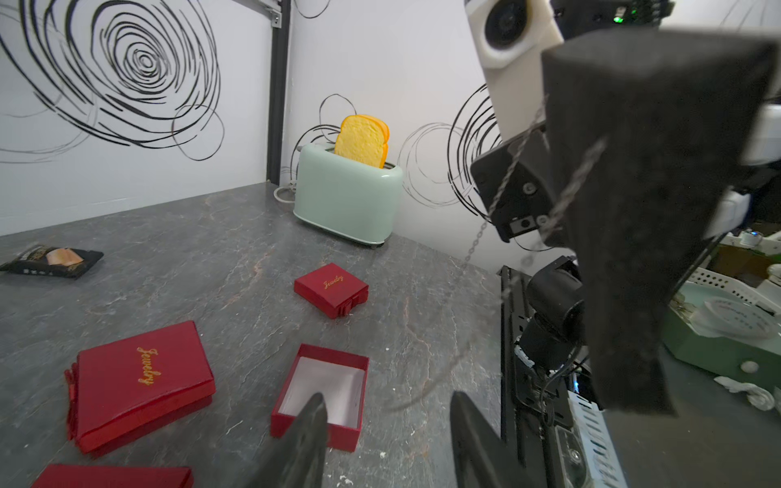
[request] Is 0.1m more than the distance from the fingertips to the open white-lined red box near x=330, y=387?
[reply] No
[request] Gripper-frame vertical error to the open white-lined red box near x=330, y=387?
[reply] 0.186m down
